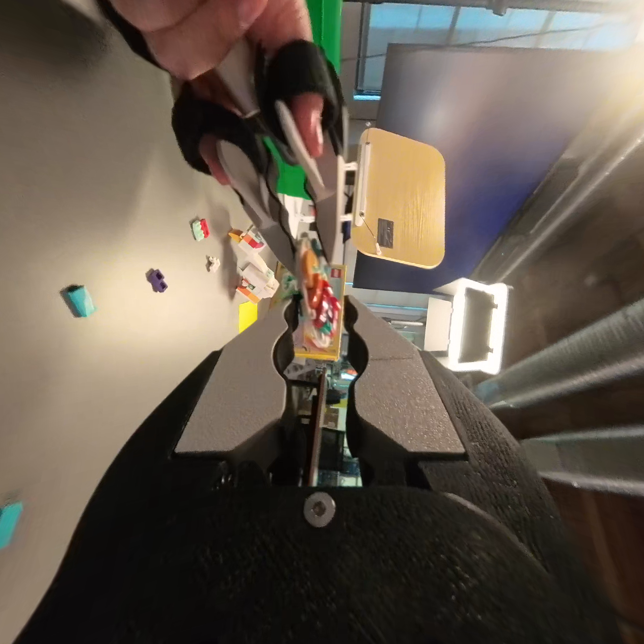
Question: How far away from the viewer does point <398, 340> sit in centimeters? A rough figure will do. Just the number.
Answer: 10

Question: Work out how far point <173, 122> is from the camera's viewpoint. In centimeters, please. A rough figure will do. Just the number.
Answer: 15

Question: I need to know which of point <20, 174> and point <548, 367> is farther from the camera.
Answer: point <548, 367>

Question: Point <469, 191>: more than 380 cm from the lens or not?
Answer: No.

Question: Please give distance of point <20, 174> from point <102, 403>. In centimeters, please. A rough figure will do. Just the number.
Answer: 12

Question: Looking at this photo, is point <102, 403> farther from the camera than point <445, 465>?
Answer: Yes.

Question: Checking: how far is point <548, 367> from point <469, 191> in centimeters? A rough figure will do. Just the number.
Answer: 195

